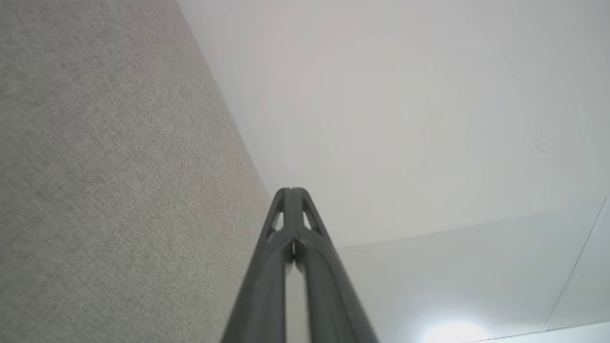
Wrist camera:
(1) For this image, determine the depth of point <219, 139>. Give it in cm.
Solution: 32.3 centimetres
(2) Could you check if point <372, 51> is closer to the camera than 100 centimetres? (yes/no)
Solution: yes
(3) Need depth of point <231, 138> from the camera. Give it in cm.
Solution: 36.4 centimetres
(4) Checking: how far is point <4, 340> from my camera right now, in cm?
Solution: 10.2 centimetres
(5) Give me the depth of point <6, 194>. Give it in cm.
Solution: 10.9 centimetres
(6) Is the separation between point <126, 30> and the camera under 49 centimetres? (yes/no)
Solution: yes
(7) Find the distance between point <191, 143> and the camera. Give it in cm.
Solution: 25.7 centimetres
